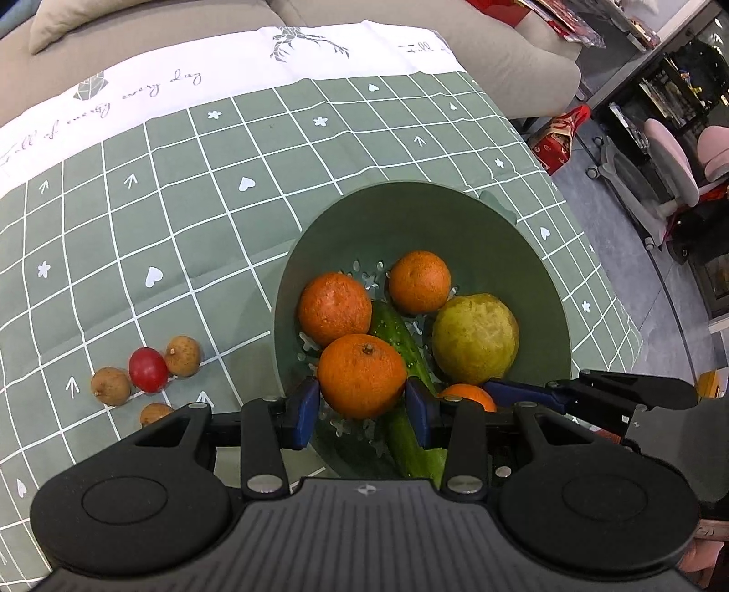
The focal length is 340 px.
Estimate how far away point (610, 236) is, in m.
1.113
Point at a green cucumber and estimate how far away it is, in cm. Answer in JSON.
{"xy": [416, 463], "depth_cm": 14.9}
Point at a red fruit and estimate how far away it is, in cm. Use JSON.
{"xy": [148, 369], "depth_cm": 17.6}
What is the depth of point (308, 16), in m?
0.390
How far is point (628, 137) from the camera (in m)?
1.397
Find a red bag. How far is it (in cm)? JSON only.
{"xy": [550, 145], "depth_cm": 97.5}
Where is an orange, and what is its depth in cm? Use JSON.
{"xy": [360, 373], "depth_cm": 14.1}
